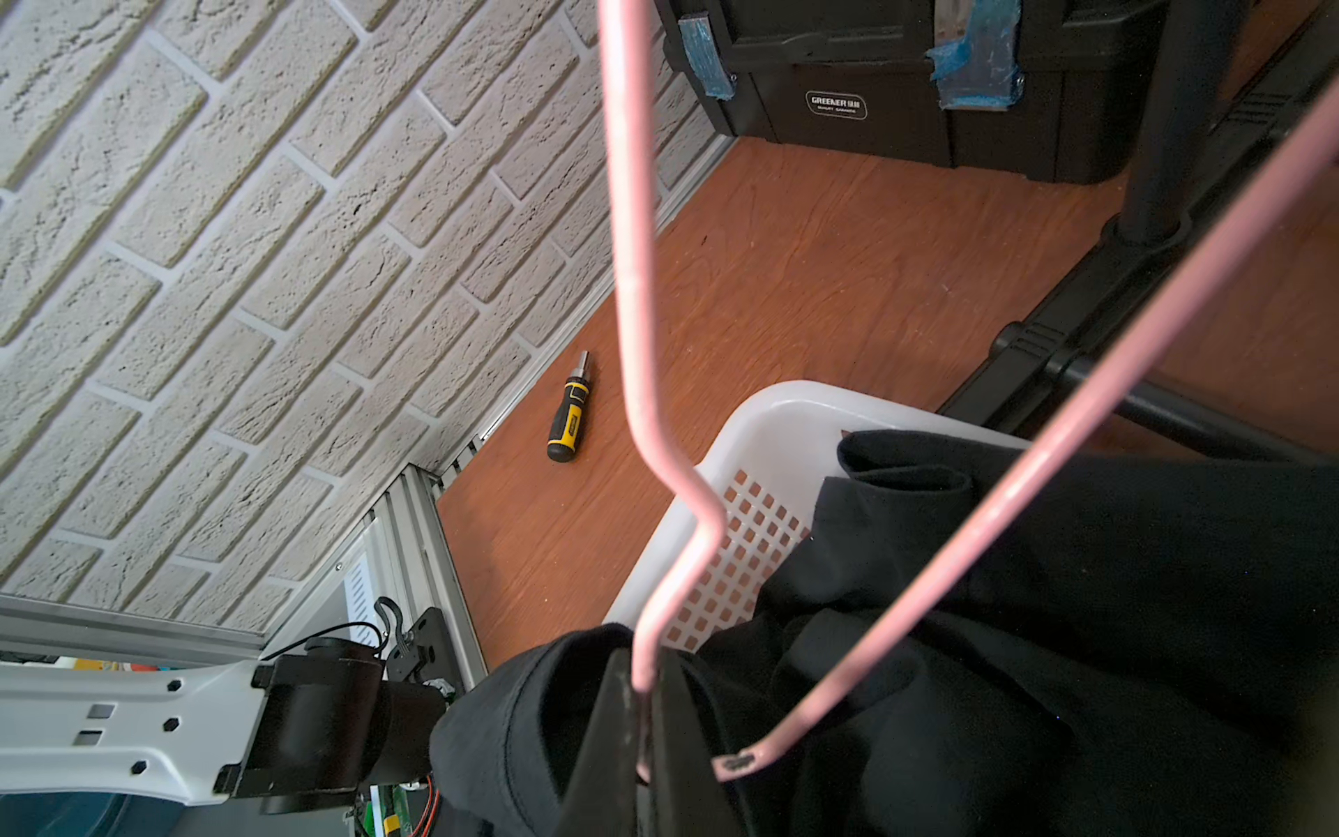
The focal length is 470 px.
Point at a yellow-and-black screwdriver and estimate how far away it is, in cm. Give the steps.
Pixel: (565, 437)
Edge pixels: (558, 462), (586, 351)
Apparent span = sqrt((586 - 558)^2 + (462 - 351)^2) = 114 px
Real span: about 11.6 cm
Depth = focal length * real span / apparent span = 470 * 11.6 / 114 = 47.8 cm
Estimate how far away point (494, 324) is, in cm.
59.5
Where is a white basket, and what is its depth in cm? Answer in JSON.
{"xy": [769, 460], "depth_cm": 25.4}
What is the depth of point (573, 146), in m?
0.547
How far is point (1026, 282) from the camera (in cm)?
30.4
